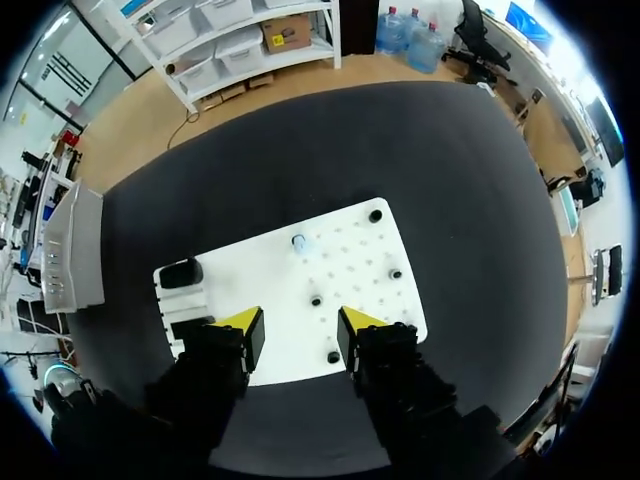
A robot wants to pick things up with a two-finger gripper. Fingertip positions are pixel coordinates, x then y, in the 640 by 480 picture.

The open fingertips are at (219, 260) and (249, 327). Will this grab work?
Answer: No

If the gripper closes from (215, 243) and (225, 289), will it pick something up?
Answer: No

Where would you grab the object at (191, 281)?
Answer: [[184, 254], [191, 296]]

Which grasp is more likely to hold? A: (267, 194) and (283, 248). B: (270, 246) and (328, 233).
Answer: B

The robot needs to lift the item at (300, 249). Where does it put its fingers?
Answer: [[285, 251], [316, 239]]

